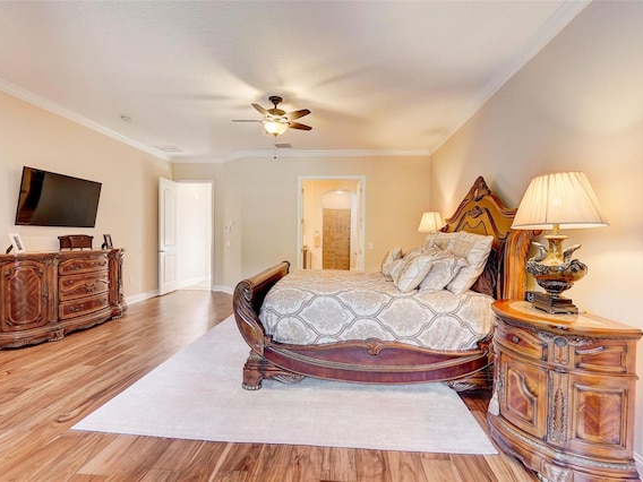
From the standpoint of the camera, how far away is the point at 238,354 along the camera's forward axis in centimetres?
306

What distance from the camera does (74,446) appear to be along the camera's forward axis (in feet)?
5.69

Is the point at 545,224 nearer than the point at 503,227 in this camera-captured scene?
Yes

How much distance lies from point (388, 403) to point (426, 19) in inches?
109

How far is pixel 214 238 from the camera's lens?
632 cm

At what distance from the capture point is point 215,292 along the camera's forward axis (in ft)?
20.4

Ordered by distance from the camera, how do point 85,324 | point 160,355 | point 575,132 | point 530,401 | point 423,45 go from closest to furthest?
point 530,401
point 575,132
point 423,45
point 160,355
point 85,324

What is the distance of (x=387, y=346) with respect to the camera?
2.31m

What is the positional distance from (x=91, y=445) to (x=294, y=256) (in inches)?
165

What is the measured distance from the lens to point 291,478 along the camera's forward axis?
153 cm

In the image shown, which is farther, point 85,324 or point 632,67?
point 85,324

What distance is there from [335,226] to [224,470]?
7393 millimetres

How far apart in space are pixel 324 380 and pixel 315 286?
0.79m

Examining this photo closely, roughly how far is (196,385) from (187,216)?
587 cm

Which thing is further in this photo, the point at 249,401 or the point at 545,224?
the point at 249,401

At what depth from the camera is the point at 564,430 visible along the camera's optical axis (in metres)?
1.46

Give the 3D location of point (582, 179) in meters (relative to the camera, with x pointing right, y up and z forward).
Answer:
(1.44, 0.34, 1.67)

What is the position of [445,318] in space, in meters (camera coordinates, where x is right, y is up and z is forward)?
(0.95, -0.59, 2.31)

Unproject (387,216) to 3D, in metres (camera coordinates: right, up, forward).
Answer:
(1.23, 0.45, 5.60)

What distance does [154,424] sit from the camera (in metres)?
1.94

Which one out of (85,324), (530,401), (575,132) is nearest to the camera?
(530,401)

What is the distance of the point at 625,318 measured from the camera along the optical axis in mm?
1613

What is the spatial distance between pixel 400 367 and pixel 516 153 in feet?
6.86
